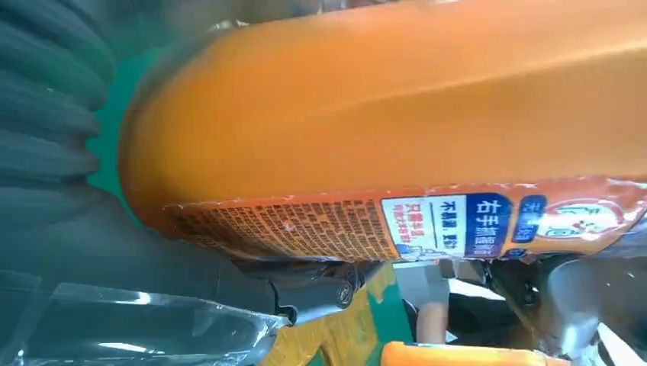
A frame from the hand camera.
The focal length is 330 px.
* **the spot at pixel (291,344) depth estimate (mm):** 358
